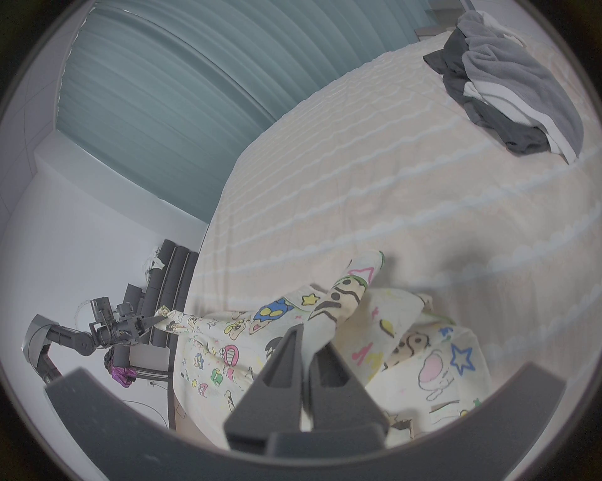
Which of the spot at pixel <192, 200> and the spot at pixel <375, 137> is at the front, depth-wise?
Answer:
The spot at pixel <375, 137>
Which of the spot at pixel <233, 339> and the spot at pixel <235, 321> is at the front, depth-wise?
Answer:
The spot at pixel <233, 339>
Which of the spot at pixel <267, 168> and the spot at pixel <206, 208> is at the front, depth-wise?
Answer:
The spot at pixel <267, 168>
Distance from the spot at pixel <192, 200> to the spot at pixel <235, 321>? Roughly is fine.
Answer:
207 cm
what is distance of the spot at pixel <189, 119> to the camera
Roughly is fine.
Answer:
99 cm
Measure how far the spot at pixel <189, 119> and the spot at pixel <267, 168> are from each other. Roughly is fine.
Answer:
119 cm
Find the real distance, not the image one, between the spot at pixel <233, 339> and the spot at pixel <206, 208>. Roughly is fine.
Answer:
214 cm
